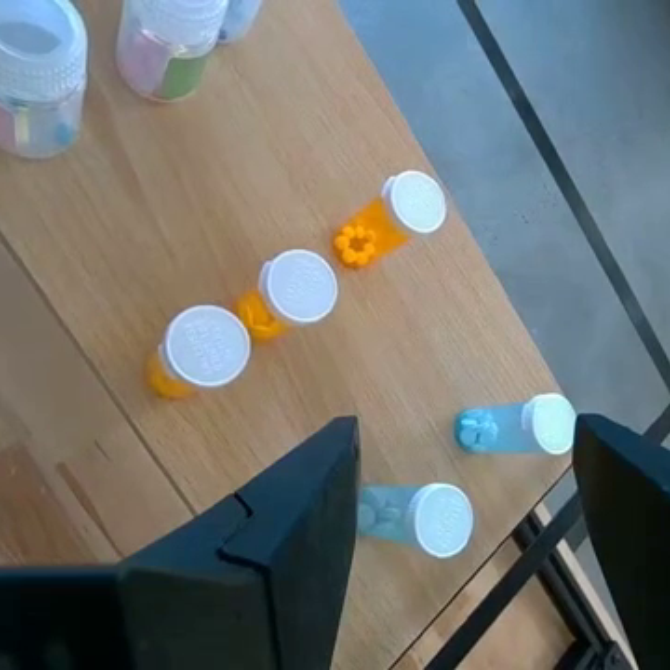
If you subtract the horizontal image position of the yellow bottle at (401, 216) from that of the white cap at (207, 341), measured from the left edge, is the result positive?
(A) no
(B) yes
A
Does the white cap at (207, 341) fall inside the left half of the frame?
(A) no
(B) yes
B
